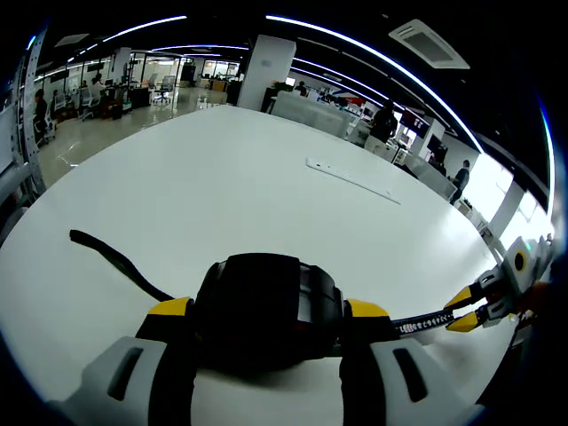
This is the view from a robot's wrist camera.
**Question:** How much distance separates the camera from the case at (x=266, y=303)?
[1] 0.07 m
[2] 0.11 m
[3] 0.18 m
**Answer:** 1

**Question:** Please report the distance between the lens and the point at (x=176, y=166).
[1] 0.28 m
[2] 1.93 m
[3] 1.01 m
[4] 0.53 m
**Answer:** 1

**Question:** which of the point at (x=144, y=84) and the point at (x=175, y=304) does the camera see from farther away
[1] the point at (x=144, y=84)
[2] the point at (x=175, y=304)
**Answer:** 1

